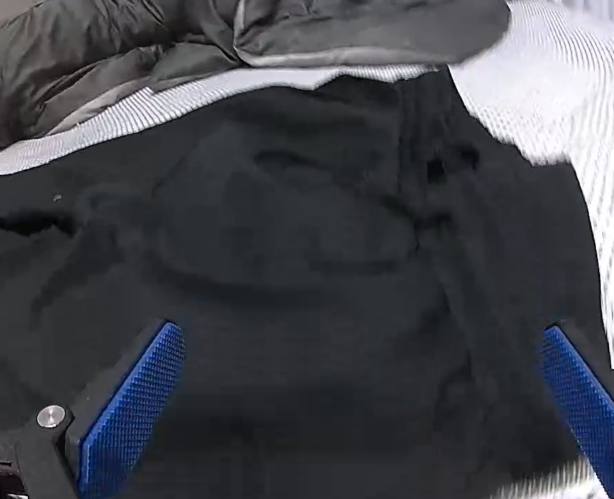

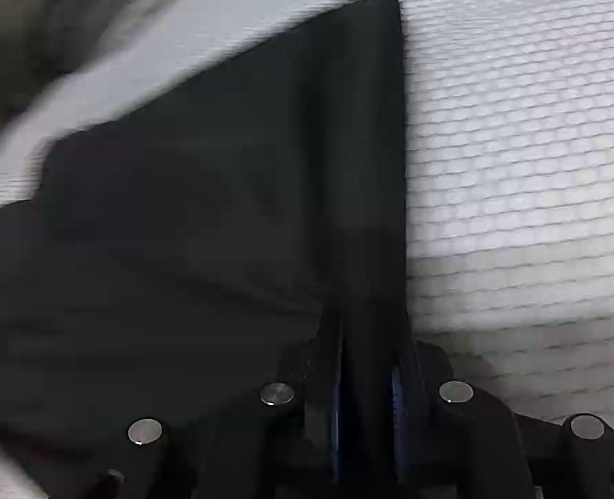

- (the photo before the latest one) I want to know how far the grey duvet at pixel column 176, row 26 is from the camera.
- 35.0 inches
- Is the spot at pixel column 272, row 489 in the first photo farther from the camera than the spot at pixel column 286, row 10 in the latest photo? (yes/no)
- no
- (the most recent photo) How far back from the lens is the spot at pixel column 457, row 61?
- 7.6 inches
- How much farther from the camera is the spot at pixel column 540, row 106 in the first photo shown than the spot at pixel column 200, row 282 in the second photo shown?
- 8.6 inches
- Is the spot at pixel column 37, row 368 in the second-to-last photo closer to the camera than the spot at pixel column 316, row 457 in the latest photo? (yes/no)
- no
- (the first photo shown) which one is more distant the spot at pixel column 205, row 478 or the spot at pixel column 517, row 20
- the spot at pixel column 517, row 20
